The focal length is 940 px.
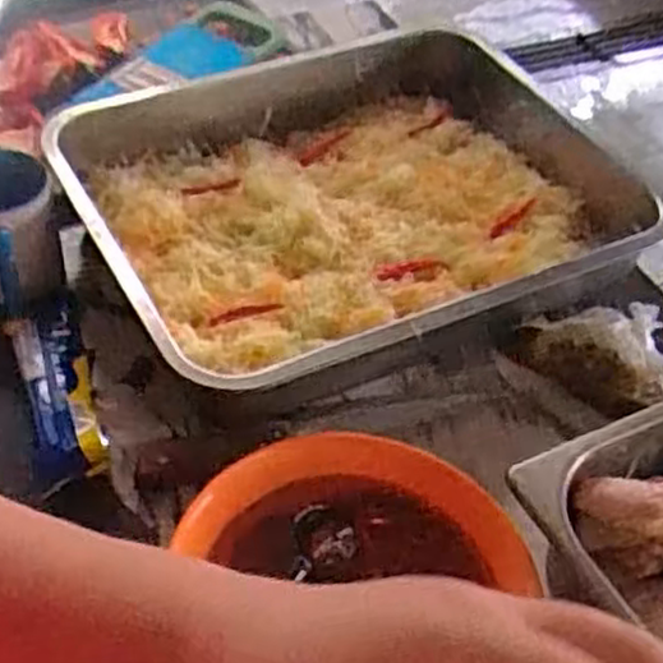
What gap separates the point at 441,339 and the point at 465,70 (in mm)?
323

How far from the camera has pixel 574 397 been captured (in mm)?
752

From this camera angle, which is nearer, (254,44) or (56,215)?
(56,215)

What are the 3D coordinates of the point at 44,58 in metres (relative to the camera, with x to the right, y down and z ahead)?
(-0.307, -0.292, 0.996)

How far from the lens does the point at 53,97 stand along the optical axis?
37.14 inches

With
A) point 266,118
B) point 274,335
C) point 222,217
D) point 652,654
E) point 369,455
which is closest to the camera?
point 652,654

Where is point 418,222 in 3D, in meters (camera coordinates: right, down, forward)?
(0.074, -0.093, 0.818)

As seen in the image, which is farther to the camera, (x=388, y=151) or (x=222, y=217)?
(x=388, y=151)

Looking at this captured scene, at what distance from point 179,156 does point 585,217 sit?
37.1 cm

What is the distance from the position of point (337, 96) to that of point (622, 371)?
0.383 m

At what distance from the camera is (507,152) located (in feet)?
2.965

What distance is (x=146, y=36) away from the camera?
107.2cm

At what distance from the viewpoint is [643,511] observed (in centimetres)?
56.4

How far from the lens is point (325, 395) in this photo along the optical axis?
0.703m

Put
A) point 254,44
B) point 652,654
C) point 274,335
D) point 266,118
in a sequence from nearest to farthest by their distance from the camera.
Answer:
point 652,654 < point 274,335 < point 266,118 < point 254,44

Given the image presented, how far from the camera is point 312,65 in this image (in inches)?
35.34

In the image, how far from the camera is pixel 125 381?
704mm

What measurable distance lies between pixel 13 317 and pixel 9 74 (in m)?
0.338

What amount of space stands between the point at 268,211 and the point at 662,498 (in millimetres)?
405

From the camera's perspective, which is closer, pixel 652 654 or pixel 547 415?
pixel 652 654

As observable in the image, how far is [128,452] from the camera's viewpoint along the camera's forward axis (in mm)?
682

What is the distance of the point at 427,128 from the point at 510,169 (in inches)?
3.81

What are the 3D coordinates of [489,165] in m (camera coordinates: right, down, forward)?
(0.148, -0.155, 0.896)
